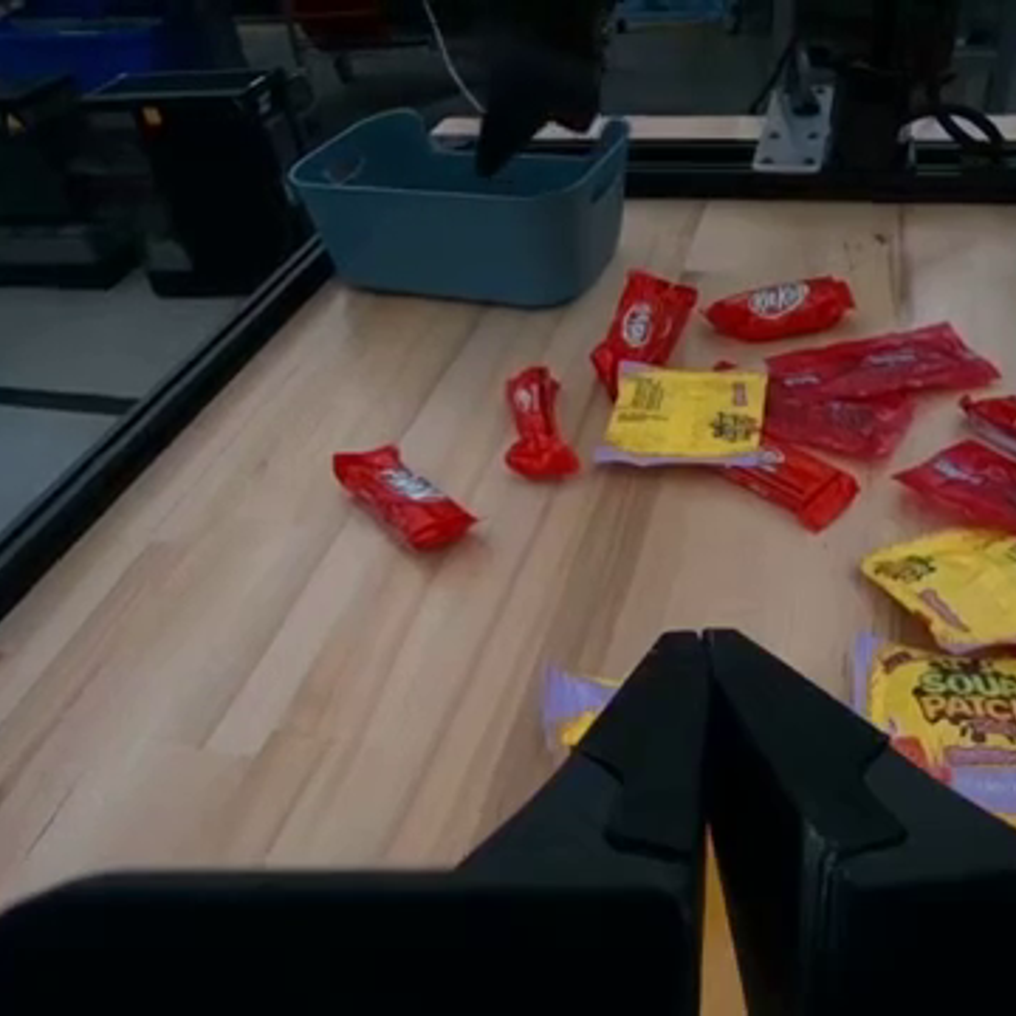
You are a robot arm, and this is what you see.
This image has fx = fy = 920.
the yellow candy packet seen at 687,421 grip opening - 73 mm
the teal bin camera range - 553 mm
